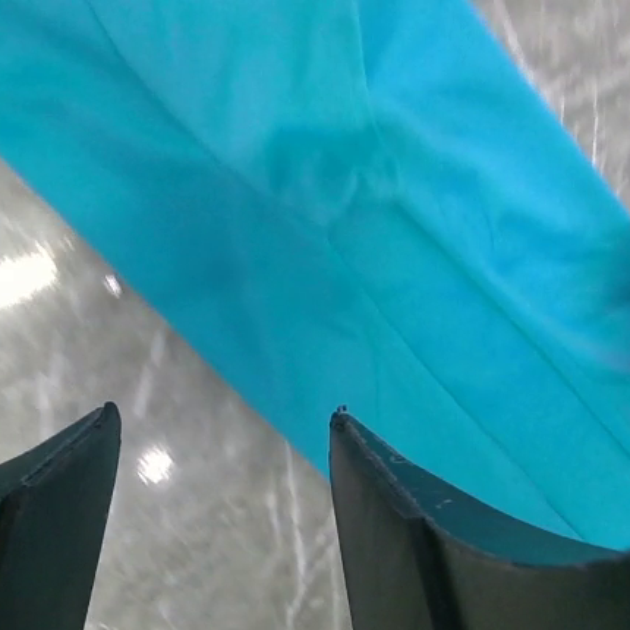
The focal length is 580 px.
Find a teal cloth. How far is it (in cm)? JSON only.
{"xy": [333, 183], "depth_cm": 28.7}
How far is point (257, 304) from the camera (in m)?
0.291
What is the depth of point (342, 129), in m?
0.283
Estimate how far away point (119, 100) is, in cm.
26.4
